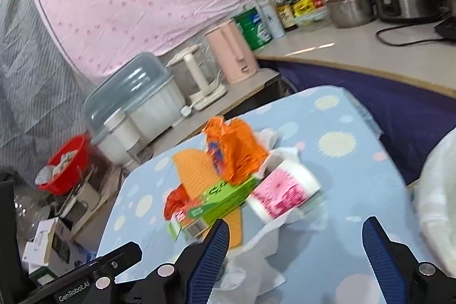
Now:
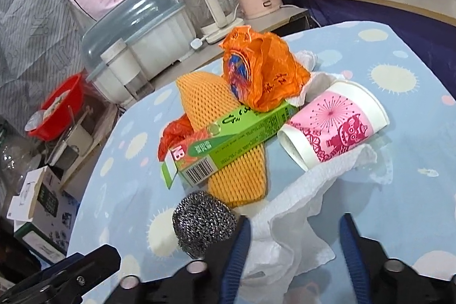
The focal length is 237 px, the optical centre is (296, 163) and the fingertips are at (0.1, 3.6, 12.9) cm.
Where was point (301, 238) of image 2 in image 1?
[261, 268]
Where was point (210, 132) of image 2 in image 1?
[201, 200]
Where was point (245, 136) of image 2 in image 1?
[225, 203]
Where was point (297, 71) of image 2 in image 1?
[258, 152]
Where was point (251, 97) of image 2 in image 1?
[227, 175]
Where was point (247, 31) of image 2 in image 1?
[220, 123]
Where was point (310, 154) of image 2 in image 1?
[265, 215]
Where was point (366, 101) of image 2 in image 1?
[302, 174]
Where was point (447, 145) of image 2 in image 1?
[372, 195]
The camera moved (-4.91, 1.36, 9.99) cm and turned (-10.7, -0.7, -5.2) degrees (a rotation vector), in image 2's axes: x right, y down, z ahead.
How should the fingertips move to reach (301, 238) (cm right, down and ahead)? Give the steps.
Match in image 1: (261, 268)
Lens distortion: too large to triangulate
Depth ≈ 14.6 cm
Right of the camera ≈ 0.3 cm
Down from the camera ≈ 4.8 cm
Offset = (right, down, depth) - fingertips = (0.3, 4.8, 14.6) - (0.1, 3.6, 12.9) = (0.2, 1.2, 1.7) cm
If I closed now, would that point be between the fingertips? maybe
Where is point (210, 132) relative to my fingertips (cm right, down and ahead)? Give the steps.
Match in image 1: (201, 200)
Lens distortion: too large to triangulate
Depth ≈ 23.8 cm
Right of the camera ≈ -9.1 cm
Down from the camera ≈ -3.3 cm
Offset = (right, down, depth) - fingertips = (-9.1, -3.3, 23.8) - (0.1, 3.6, 12.9) = (-9.2, -6.9, 10.9) cm
If I closed now, would that point be between the fingertips? no
